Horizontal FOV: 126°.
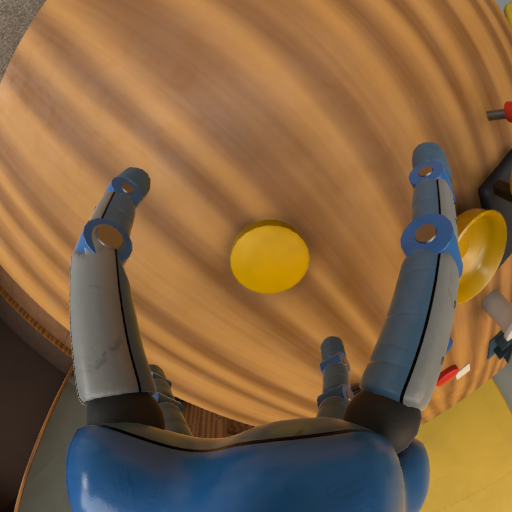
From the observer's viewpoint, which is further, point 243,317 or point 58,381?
point 58,381

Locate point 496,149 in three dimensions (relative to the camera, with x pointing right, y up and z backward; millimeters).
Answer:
(262, 116, -135)

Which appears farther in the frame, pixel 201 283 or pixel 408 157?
pixel 201 283

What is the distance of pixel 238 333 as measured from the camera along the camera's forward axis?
246 mm

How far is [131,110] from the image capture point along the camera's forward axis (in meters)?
0.14

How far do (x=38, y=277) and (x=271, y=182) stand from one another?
0.32m

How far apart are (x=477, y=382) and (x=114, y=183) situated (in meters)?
1.01

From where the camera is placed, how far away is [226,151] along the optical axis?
15.6 cm

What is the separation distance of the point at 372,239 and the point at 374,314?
99mm

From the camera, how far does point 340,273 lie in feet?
0.68

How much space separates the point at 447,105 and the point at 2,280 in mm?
2567

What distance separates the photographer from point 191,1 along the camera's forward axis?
9.2cm

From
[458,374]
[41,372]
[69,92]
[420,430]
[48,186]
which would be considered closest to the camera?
[69,92]

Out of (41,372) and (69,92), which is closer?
(69,92)

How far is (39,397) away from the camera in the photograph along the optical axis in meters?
1.23

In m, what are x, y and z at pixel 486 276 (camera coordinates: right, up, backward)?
(0.265, -0.024, -0.173)

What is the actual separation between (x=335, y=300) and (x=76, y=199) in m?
0.27

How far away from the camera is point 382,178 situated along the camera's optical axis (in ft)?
0.54

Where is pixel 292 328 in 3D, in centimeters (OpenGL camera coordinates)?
(4.0, -7.9, -24.3)

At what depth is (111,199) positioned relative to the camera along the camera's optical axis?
73 mm

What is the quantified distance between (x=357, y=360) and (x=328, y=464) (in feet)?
1.04

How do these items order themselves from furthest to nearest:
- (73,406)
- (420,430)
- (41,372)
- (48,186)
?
(73,406), (41,372), (420,430), (48,186)

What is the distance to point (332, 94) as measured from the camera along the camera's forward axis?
13.3cm
